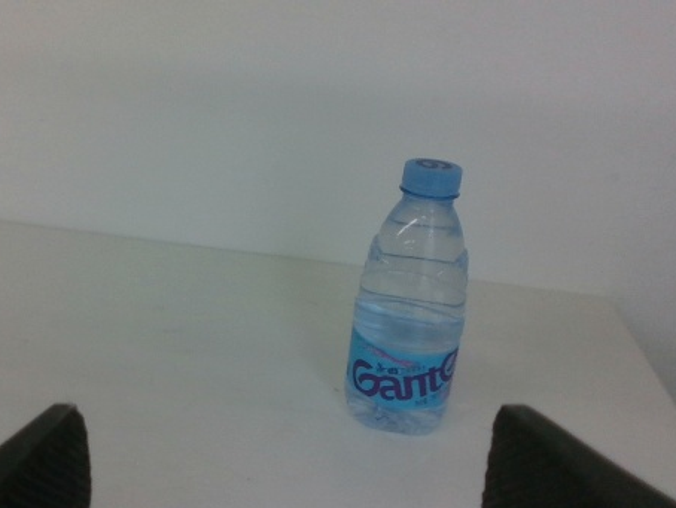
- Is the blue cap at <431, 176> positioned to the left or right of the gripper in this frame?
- right
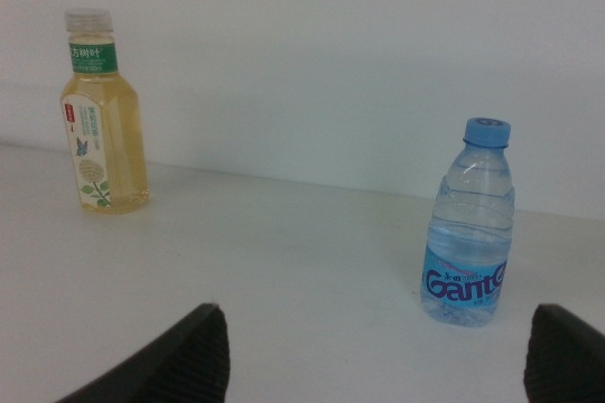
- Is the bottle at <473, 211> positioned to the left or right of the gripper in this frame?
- right
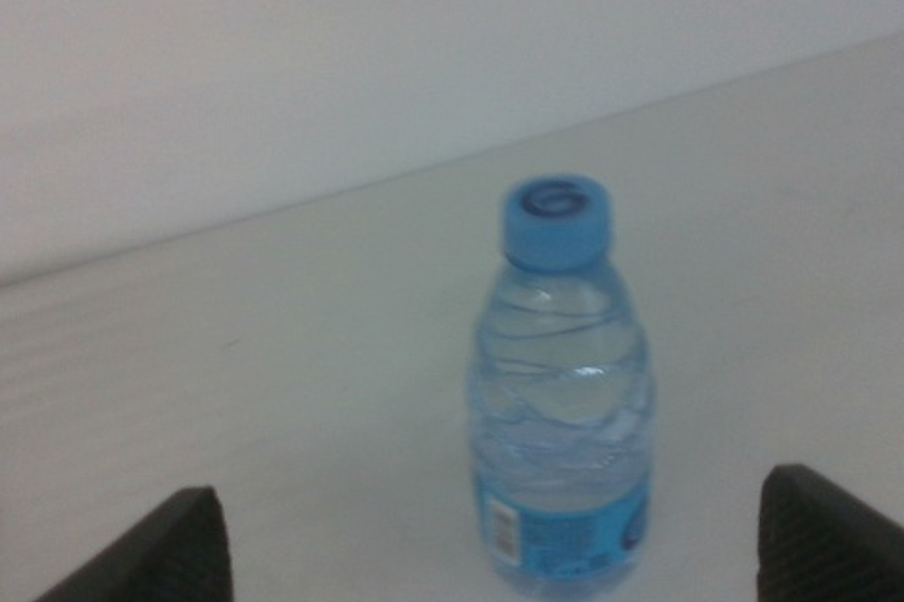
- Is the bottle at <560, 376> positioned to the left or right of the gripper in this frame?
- right
